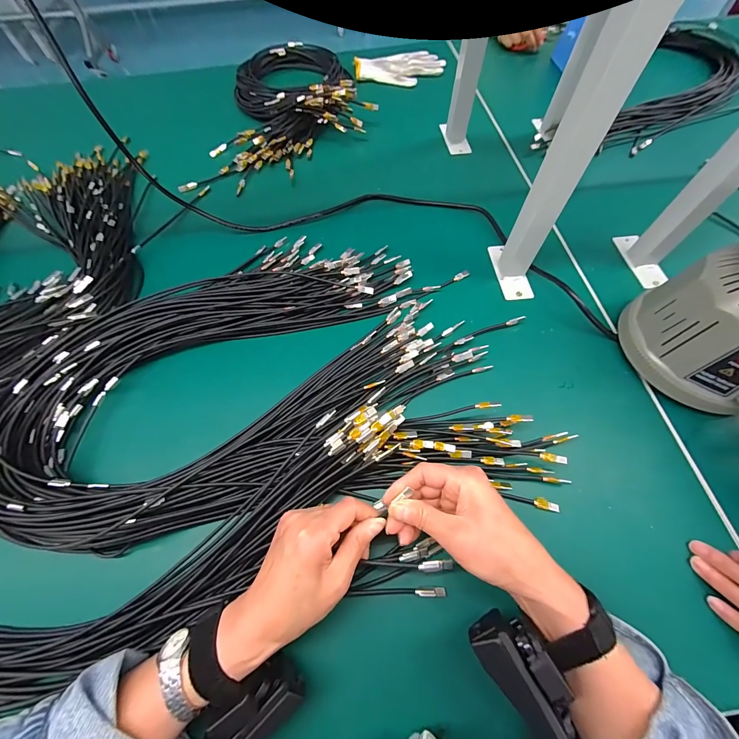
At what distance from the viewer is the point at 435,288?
1.424 feet

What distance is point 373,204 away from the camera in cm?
51.7

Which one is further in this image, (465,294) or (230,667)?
(465,294)

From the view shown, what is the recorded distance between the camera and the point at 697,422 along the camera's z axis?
0.355 metres

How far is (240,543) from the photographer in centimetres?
28.5

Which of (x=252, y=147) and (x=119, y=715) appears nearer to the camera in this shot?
(x=119, y=715)

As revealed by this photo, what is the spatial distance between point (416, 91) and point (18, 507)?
92.1 centimetres

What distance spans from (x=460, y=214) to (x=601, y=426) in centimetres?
35.8

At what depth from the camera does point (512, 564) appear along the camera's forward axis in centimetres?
21.2

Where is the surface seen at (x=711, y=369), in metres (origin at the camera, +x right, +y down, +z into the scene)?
(0.336, 0.000, 0.313)

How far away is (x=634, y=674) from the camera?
8.23 inches

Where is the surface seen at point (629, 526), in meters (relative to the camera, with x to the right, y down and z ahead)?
(0.251, 0.151, 0.308)

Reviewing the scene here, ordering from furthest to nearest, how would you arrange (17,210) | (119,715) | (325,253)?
1. (17,210)
2. (325,253)
3. (119,715)

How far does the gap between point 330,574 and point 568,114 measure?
440 mm

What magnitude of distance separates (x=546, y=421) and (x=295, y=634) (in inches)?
11.98

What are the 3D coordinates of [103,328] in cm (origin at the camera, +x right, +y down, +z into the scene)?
(-33.7, -5.2, 40.3)

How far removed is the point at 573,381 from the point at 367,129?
1.931 ft

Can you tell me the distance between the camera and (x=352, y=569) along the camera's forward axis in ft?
0.792

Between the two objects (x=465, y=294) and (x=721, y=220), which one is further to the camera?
(x=721, y=220)

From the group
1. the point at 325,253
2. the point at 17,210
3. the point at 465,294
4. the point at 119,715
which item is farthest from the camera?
the point at 17,210

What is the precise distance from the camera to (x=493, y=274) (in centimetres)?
45.0

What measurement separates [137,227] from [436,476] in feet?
2.000

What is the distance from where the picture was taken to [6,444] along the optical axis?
12.72 inches
